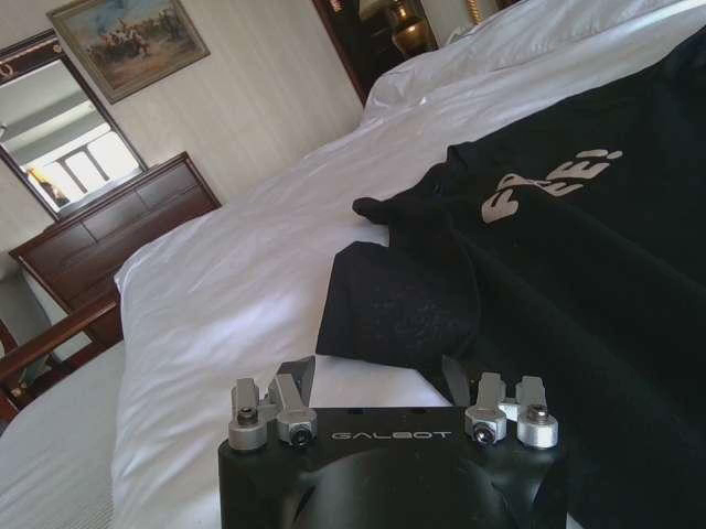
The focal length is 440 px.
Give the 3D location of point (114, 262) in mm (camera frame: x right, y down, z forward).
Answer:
(-1488, -48, 2676)

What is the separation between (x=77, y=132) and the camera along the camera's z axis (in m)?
2.851

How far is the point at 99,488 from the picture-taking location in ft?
2.246

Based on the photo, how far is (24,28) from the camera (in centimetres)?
267.8

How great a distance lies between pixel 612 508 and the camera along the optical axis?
0.170 metres

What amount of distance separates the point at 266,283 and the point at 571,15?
890 mm

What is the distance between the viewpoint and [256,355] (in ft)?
1.329

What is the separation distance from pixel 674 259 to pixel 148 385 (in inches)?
18.75

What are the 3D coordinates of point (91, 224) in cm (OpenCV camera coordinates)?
(-158.5, -27.9, 259.8)

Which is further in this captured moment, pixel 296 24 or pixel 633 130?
pixel 296 24

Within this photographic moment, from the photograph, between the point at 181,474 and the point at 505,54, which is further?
the point at 505,54

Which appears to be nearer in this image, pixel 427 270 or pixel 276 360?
pixel 427 270

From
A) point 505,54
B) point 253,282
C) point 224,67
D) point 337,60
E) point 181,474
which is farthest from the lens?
point 337,60

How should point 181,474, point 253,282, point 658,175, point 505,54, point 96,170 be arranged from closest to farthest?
point 181,474, point 658,175, point 253,282, point 505,54, point 96,170

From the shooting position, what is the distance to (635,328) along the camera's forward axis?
0.727 feet

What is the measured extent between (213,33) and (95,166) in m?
1.284

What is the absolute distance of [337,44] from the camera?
3.529m

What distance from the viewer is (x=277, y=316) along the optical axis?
1.461 ft

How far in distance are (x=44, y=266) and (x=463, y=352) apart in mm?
2937

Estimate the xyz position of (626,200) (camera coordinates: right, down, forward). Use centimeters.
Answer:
(20.3, -5.3, 32.5)

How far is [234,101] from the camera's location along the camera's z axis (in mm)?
3305

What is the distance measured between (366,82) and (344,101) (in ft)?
0.796

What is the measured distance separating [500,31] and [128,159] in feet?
8.916
